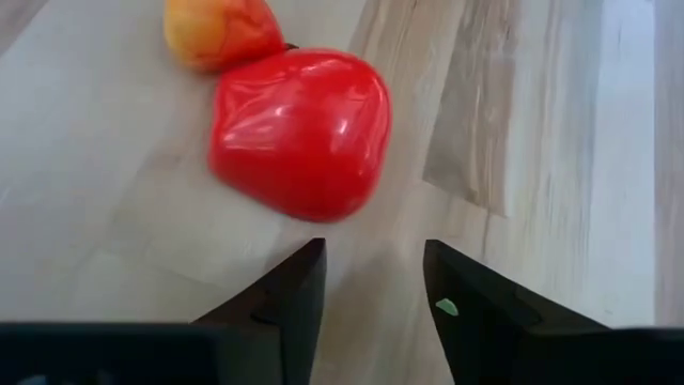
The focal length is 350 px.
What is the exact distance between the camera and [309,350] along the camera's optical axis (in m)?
0.084

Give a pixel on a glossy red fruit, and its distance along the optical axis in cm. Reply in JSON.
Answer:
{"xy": [299, 135], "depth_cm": 9.3}

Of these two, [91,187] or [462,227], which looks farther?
[462,227]

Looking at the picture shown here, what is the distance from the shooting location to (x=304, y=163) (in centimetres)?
9.5

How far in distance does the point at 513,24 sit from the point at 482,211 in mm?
100

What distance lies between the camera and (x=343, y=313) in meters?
0.109

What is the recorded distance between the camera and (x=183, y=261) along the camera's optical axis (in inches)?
3.83

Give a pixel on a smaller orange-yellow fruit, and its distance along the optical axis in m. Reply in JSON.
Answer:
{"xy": [219, 30], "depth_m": 0.095}

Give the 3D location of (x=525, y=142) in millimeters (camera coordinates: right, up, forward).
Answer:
(81, 23, 153)

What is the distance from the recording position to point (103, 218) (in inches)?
3.66

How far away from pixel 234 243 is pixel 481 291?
6.9 centimetres

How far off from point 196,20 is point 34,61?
0.047 m

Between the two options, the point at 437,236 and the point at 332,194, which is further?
the point at 437,236

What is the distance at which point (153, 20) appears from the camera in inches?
4.33

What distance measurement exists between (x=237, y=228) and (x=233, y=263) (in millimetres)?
10

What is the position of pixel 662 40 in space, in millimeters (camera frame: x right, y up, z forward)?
(196, 95, 213)

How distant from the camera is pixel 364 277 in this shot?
11.4 cm

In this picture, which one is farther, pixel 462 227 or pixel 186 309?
pixel 462 227

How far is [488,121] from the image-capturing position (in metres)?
0.149
